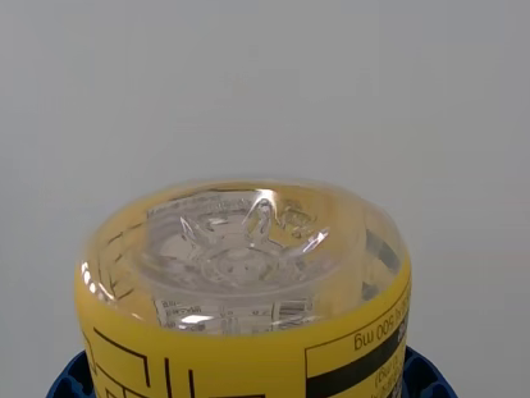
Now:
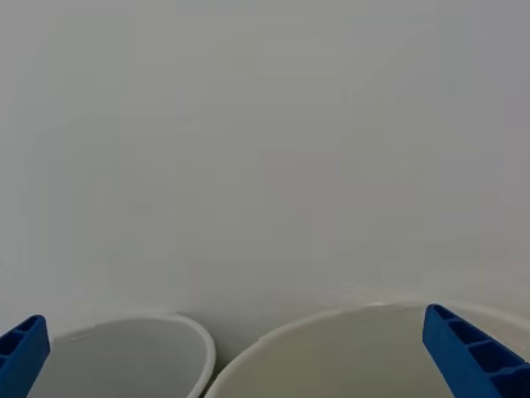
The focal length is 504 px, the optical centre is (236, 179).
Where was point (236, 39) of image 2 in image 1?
[417, 136]
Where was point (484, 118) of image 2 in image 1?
out of view
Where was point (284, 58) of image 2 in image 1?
[478, 171]
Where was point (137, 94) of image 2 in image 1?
[288, 172]
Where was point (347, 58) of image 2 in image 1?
out of view
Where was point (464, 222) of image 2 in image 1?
out of view
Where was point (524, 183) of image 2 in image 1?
out of view
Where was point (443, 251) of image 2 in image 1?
out of view
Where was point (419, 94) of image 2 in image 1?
out of view
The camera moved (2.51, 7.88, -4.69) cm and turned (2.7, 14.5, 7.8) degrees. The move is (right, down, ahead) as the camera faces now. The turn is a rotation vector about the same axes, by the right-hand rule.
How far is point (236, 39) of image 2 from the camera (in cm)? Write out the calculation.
In image 1: (417, 136)
Lens distortion: small
Without the rotation = (417, 136) rotated by (-2.7, -14.5, -7.8) degrees = (277, 147)
Disparity in y = 147 − 39 = 108 px
Pixels from centre = 147 − 179 = -32 px
Depth = (focal length × move down − pixels from centre × move ahead) ÷ disparity = (504 × 7.88 − (-32) × (-4.69)) ÷ 108 = (3971.52 − 150.08) ÷ 108 = 3821.44 ÷ 108 = 35.4 cm
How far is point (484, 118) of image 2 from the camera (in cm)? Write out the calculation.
In image 1: out of view, so can't triangulate
Depth ≈ 30.6 cm
